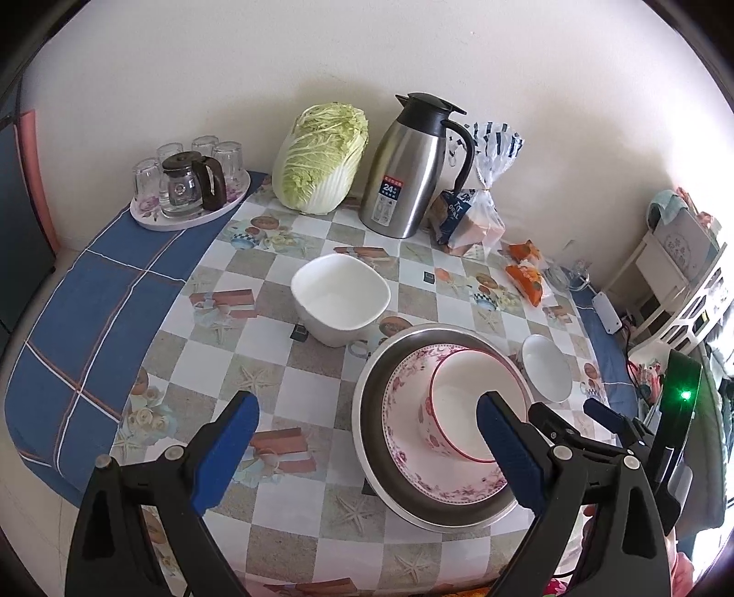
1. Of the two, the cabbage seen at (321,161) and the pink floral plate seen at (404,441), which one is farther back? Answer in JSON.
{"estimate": "cabbage"}
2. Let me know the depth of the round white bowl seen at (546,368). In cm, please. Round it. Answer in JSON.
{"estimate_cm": 38}
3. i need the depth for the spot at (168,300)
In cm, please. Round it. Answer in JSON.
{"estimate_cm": 32}
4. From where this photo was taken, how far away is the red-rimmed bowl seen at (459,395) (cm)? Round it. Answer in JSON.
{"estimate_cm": 29}
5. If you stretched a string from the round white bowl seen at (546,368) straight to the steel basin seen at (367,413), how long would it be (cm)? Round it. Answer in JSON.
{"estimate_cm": 32}
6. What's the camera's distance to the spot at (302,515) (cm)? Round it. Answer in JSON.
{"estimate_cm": 22}
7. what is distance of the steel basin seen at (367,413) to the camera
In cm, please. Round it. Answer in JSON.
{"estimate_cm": 25}
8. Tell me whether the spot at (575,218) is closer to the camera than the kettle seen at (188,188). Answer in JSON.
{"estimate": false}
